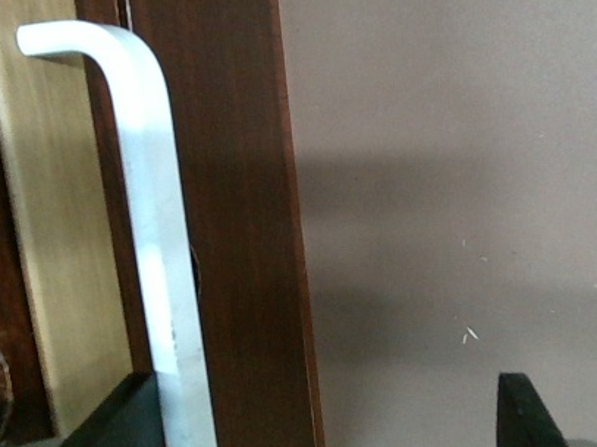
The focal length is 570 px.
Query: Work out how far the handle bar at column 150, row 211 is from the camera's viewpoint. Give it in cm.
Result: Looks like 13.9 cm.
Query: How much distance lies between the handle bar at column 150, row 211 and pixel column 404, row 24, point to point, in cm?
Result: About 16.3 cm, straight-line.
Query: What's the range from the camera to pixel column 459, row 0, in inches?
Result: The depth is 9.3 in.
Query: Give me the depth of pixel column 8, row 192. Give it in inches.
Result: Its depth is about 5.6 in.
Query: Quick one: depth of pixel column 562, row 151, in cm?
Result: 23.4 cm, roughly.
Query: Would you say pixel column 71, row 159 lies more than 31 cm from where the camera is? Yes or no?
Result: No.
